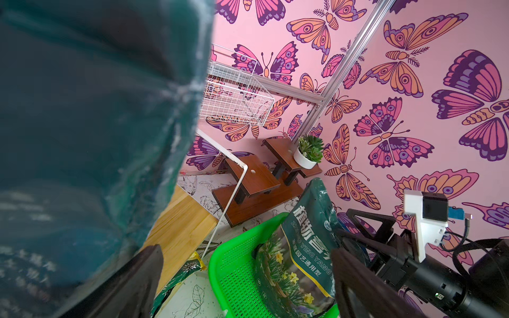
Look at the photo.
Input: how far should the hand go to the side and up or down to be in front of the daffodil-print bag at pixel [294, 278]
Answer in centimeters.
Output: right 10.5; down 31.4
Input: gripper pushed 8 centimeters where it points... still short of the daffodil-print bag?
Output: yes
